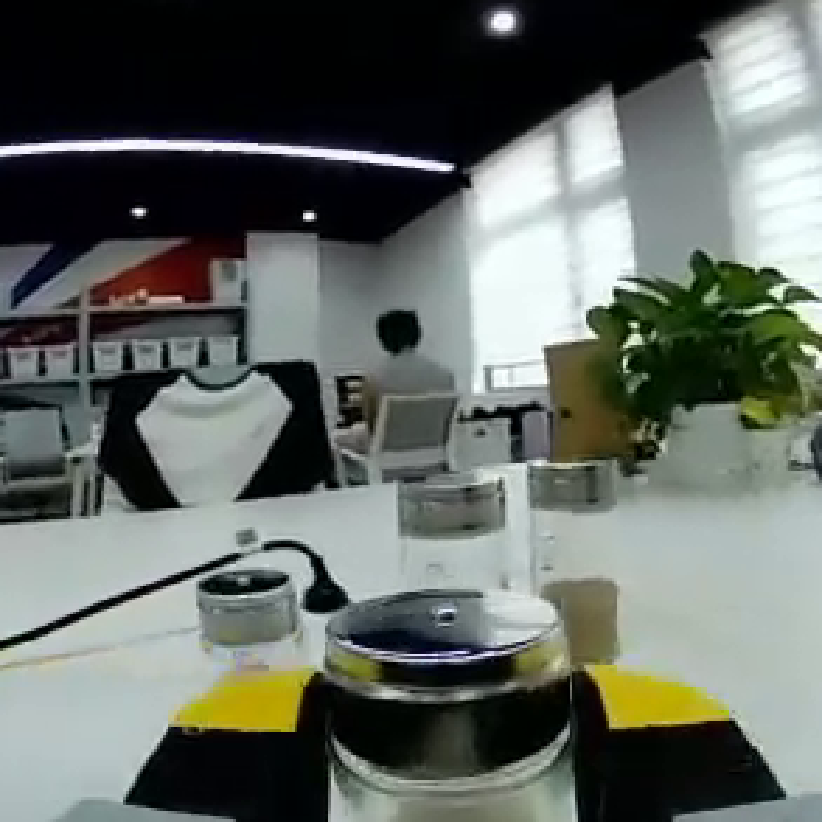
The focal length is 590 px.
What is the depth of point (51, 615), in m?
0.394
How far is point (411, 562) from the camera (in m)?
0.285
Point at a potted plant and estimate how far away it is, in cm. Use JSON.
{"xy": [713, 354], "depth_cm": 80.7}
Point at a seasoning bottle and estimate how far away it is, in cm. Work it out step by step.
Location: (570, 489)
Opposite edges: (530, 563), (614, 561)
Size in pixels = √((614 - 530)² + (563 - 561)²) = 84 px
True size ≈ 4.9 cm
Depth = focal length × true size / size in pixels = 590 × 4.9 / 84 = 34.4 cm
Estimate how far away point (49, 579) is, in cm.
49.3
